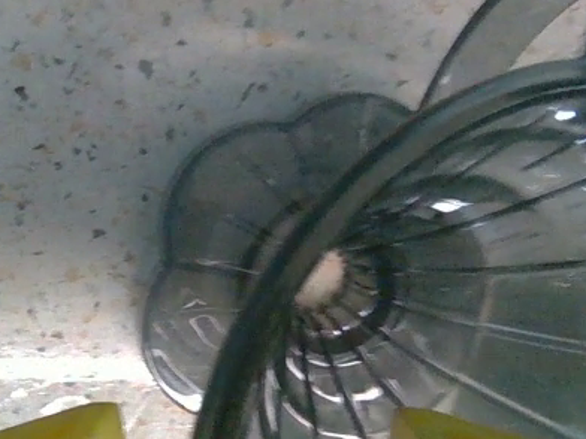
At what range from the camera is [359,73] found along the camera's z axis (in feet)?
0.497

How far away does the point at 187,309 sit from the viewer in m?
0.146

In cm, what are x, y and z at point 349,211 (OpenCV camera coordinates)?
(0.6, -0.1, 6.7)

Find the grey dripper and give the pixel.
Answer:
[516, 254]

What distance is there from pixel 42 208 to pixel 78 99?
0.086 feet

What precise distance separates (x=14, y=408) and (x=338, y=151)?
0.103m

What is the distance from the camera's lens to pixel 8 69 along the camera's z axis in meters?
0.120

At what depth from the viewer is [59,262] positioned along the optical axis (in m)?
0.132

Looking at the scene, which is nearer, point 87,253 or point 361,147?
point 87,253

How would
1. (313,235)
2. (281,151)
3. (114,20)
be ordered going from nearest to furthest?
(313,235), (114,20), (281,151)

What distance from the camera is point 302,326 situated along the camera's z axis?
6.14 inches

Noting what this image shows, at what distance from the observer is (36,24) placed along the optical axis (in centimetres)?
12.1

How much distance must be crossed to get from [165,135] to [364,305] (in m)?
0.070

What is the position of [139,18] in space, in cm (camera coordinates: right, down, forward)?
(-3.5, -4.5, 12.9)

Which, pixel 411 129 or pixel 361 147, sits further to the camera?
pixel 361 147

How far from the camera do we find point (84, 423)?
78 millimetres

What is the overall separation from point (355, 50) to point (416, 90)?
2.1 cm

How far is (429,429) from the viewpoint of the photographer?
8.1 centimetres
